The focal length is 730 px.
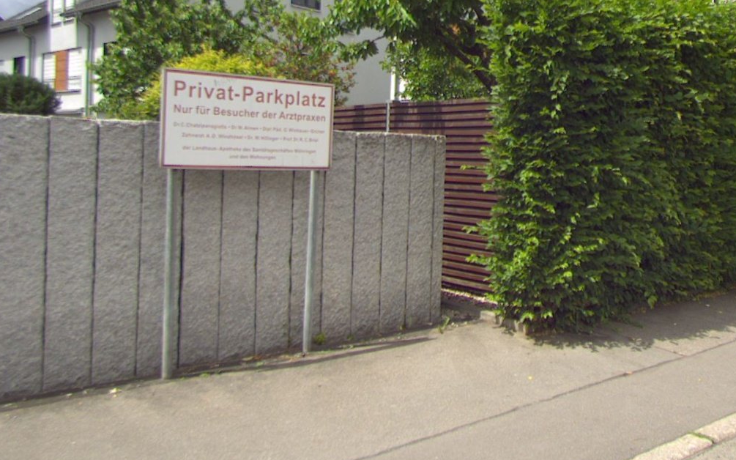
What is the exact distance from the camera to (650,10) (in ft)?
18.6

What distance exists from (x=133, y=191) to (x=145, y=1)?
61.1ft

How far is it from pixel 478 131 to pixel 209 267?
3.01 metres

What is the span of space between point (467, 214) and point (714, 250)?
255cm

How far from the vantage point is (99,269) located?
475 cm

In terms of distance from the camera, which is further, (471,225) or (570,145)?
(471,225)

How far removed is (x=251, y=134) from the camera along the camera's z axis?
4966 millimetres

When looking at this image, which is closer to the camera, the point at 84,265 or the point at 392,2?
the point at 84,265

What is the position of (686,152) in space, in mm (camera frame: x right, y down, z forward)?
(2954, -675, 6425)

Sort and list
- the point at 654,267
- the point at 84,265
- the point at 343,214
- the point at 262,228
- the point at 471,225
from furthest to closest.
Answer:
the point at 654,267 → the point at 471,225 → the point at 343,214 → the point at 262,228 → the point at 84,265

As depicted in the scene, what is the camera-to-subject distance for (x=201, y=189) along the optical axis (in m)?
5.00

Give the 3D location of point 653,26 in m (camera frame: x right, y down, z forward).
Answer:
(2.50, -1.70, 6.02)

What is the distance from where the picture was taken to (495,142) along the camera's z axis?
5991 millimetres

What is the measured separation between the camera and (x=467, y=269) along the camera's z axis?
23.4 feet

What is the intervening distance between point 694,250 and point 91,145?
540 cm

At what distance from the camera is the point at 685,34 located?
6169 mm

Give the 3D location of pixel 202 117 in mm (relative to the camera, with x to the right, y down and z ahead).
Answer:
(-1050, -698, 4780)

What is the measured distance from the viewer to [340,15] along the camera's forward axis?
8.22 m

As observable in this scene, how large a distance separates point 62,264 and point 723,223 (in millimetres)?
5866

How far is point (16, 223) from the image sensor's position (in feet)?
14.6

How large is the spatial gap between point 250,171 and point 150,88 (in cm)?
927

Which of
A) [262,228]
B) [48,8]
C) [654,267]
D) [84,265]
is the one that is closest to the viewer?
[84,265]

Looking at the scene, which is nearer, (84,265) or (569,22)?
(84,265)
